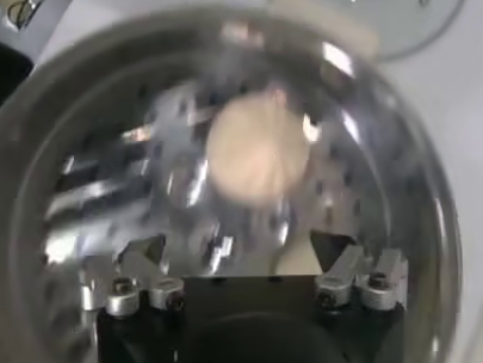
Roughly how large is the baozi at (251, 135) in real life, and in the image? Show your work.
Physical span ≈ 7.7 cm
Endpoints: (239, 98), (273, 203)
Apparent span = √((273 − 239)² + (203 − 98)²) = 110 px
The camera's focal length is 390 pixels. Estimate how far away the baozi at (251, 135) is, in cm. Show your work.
Depth = focal length × physical span / apparent span = 390 × 7.7 / 110 = 27.3 cm
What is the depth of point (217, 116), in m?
0.288
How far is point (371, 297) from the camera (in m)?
0.148
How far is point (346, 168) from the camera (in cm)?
29.0
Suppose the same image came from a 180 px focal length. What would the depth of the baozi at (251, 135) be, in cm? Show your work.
Depth = focal length × physical span / apparent span = 180 × 7.7 / 110 = 12.6 cm
